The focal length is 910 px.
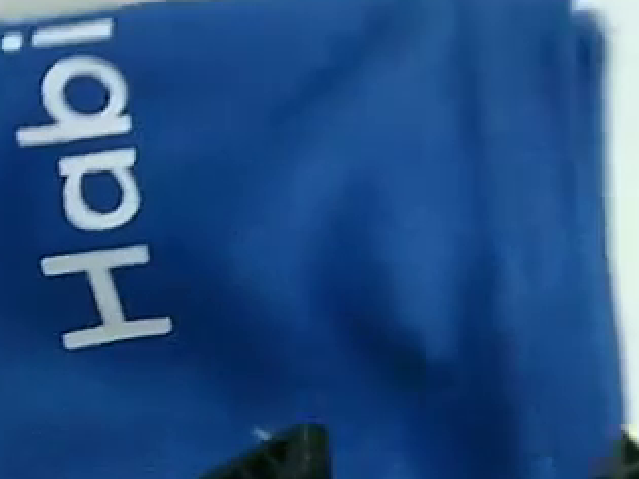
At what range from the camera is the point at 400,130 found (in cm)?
15.5

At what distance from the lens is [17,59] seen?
6.16 inches

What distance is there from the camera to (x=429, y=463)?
0.16 meters

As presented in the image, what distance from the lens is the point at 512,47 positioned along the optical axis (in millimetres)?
156

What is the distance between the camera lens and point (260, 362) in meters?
0.16

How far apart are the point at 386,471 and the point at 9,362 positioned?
0.217ft

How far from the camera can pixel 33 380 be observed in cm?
15.5

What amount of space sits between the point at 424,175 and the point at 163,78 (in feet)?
0.15

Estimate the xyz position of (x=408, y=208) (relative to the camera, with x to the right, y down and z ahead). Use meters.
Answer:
(0.015, -0.005, 0.154)

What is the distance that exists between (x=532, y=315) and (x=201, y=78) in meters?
0.07

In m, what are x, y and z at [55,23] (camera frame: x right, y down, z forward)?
(-0.043, -0.035, 0.159)

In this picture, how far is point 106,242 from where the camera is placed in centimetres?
15.6

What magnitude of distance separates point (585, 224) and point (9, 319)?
0.10m

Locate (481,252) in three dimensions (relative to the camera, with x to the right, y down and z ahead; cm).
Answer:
(2.7, 0.2, 15.3)

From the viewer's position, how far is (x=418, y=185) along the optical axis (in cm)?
15.5

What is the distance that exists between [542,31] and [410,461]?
7.7 cm

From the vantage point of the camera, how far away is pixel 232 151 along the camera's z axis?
15.6 cm

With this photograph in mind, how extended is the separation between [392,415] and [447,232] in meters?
0.03
